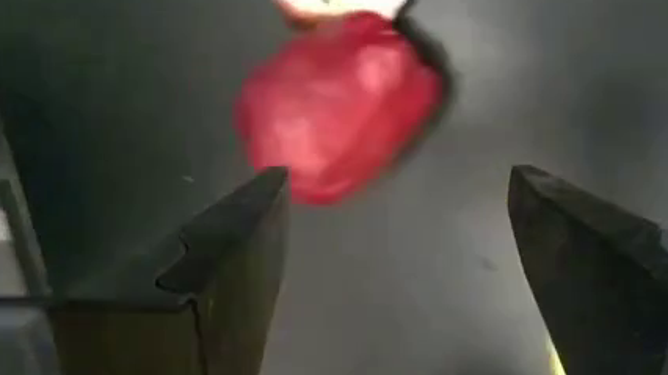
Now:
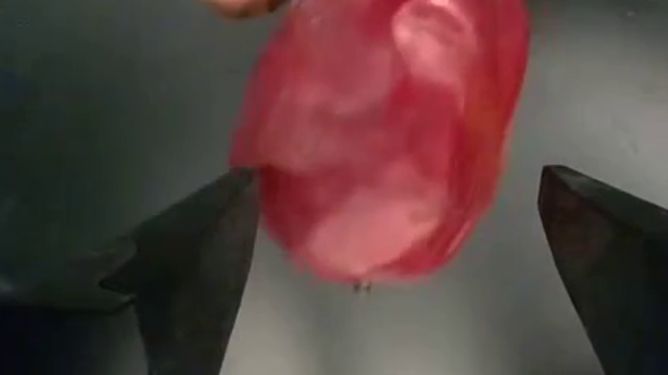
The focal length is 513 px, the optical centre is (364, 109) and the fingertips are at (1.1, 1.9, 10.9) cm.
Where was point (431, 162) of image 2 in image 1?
[343, 130]
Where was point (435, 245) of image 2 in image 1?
[323, 177]
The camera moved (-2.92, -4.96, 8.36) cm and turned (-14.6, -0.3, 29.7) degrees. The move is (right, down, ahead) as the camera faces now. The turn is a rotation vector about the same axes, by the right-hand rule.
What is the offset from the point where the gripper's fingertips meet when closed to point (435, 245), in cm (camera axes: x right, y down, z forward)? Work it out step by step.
In image 1: (323, 177)
Lens distortion: small
With the camera's turn undone = (323, 177) rotated by (14.6, 0.3, -29.7) degrees = (331, 62)
Parallax in y = 62 - 245 = -183 px
Pixels from centre = 62 - 109 = -47 px
Depth = (focal length * move down - pixels from centre * move ahead) / parallax = (513 * (-4.96) - (-47) * 8.36) / (-183) = (-2544.48 - (-392.92)) / (-183) = -2151.56 / (-183) = 11.8 cm
Right of the camera = (x - centre x) * depth / focal length = (435 - 364) * 11.8 / 513 = 1.6 cm
Down from the camera = (y - centre y) * depth / focal length = (245 - 109) * 11.8 / 513 = 3.1 cm
From the fingertips = (right, down, depth) - fingertips = (1.6, 3.1, 11.8) - (1.1, 1.9, 10.9) = (0.5, 1.2, 0.9) cm
Would closing now pinch that exact spot? maybe
